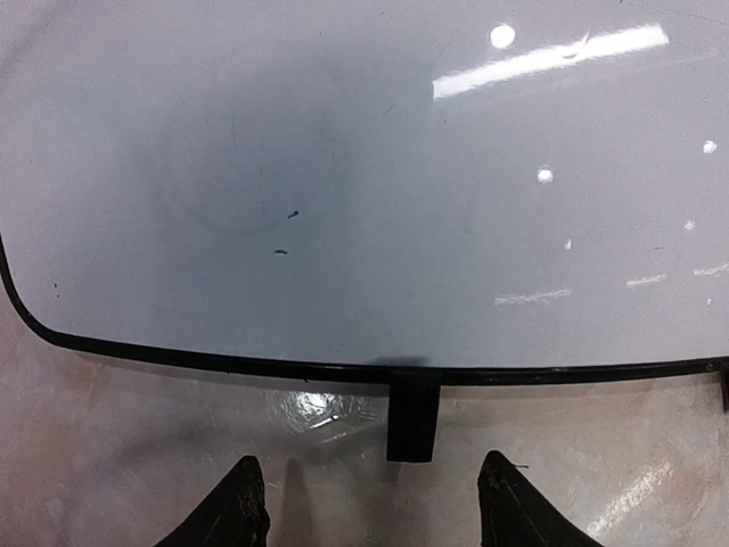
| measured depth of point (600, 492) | 0.113 meters |
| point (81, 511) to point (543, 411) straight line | 0.180 meters |
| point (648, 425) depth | 0.121 meters |
